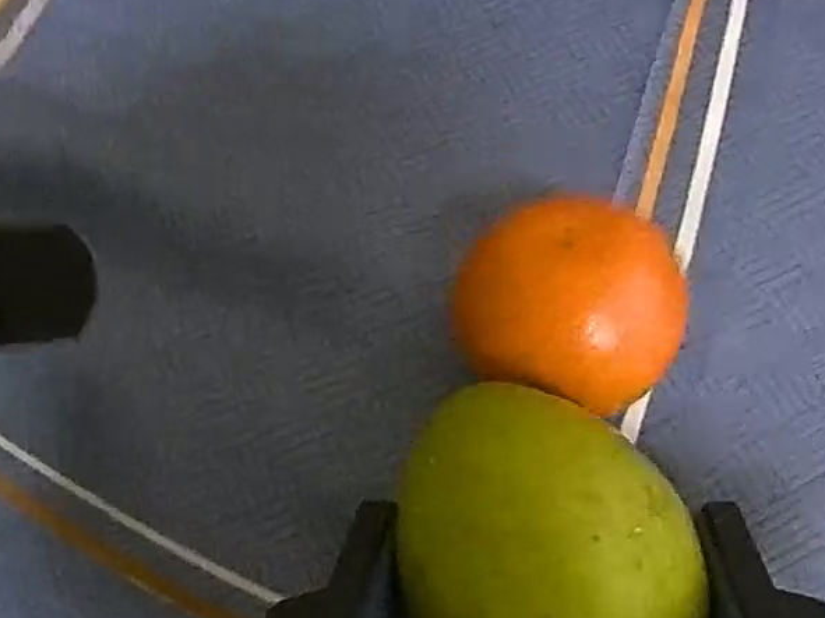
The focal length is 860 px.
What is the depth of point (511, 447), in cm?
10.7
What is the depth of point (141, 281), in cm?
16.9
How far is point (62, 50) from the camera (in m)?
0.21
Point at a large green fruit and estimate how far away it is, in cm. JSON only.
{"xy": [547, 553], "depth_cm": 9.5}
